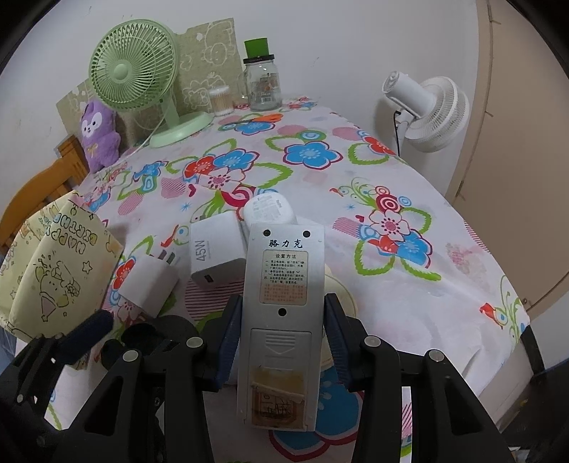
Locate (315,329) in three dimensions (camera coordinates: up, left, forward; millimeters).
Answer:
(-50, -16, 104)

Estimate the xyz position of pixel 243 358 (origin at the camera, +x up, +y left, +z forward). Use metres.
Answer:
(-0.065, 0.021, 0.099)

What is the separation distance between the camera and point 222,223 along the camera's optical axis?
0.593 feet

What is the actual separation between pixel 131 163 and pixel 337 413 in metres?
0.551

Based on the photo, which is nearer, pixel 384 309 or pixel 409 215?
pixel 384 309

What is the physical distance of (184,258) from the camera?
0.635ft

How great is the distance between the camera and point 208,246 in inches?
6.50

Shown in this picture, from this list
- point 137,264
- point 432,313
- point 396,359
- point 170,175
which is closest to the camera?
point 396,359

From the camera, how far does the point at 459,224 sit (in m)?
0.183

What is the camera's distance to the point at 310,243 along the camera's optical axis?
4.72 inches

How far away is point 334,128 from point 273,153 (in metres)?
0.138

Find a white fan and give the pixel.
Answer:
[431,109]

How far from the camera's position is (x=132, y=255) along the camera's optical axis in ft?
0.674

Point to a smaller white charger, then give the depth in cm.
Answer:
(149, 281), 15.0 cm

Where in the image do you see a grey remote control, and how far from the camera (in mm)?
(283, 285), 112 mm

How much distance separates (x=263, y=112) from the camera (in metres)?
0.467

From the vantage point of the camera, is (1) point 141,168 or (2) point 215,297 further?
(1) point 141,168

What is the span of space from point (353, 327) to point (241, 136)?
372mm

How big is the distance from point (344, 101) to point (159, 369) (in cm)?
78.4

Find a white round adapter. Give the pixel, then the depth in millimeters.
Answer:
(268, 210), 194 millimeters

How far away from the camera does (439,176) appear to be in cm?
97.2
